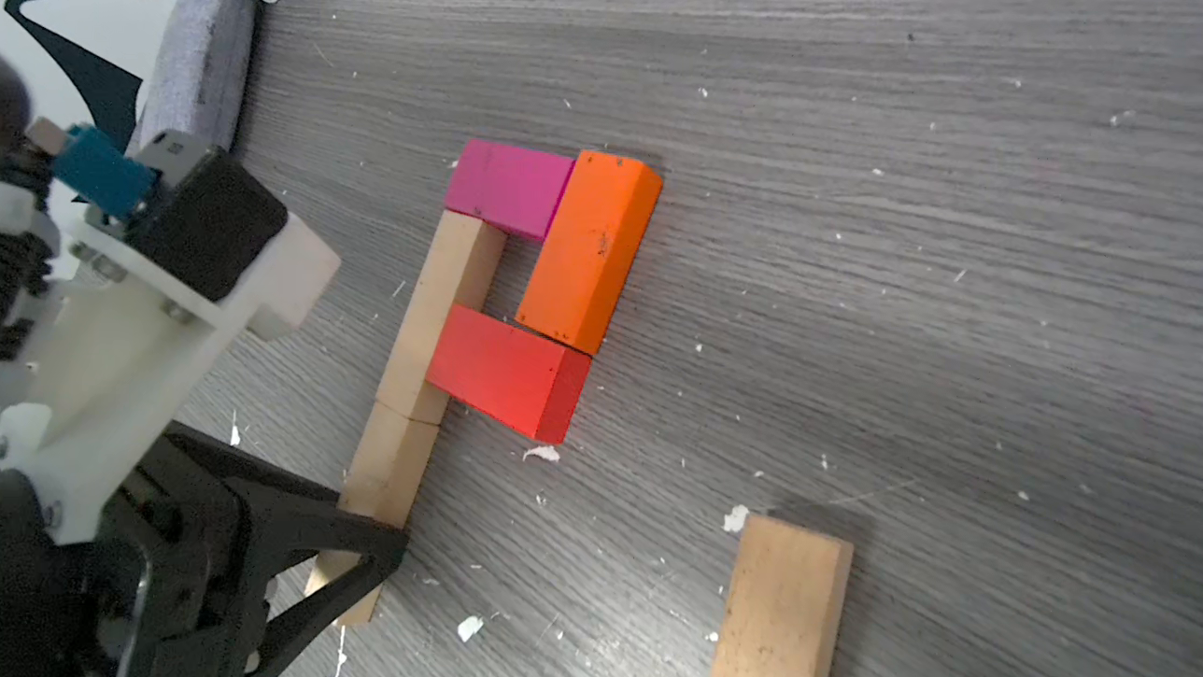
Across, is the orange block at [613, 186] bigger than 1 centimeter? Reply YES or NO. YES
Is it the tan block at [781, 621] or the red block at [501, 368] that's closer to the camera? the tan block
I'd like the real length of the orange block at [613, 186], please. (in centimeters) around 6.0 centimeters
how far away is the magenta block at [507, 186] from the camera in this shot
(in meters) around 0.232 meters
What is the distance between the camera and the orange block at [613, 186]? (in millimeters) around 205 millimeters
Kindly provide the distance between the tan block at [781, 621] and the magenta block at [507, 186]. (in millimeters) around 167 millimeters
